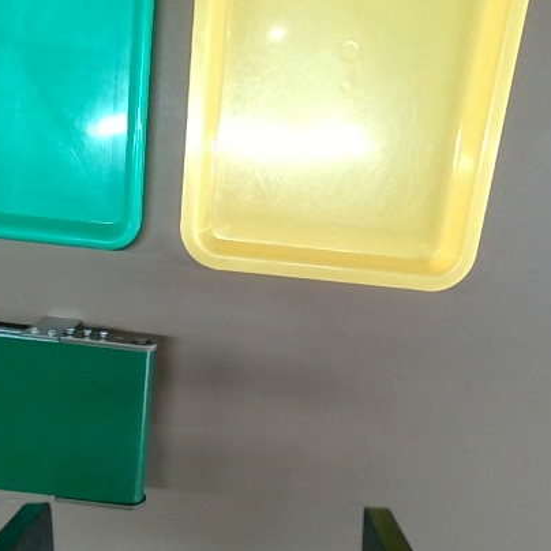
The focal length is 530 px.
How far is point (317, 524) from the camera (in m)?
0.57
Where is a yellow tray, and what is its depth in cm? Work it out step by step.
Position in the image: (345, 122)
Edge pixels: (188, 125), (496, 146)
Span in pixels = √((496 - 188)² + (146 - 125)²) = 309 px
Actual span ≈ 26.3 cm
Depth = focal length × actual span / span in pixels = 530 × 26.3 / 309 = 45.1 cm
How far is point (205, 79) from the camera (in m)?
0.44
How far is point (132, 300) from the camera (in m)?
0.51
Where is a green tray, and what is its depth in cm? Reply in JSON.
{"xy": [0, 108], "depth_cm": 46.9}
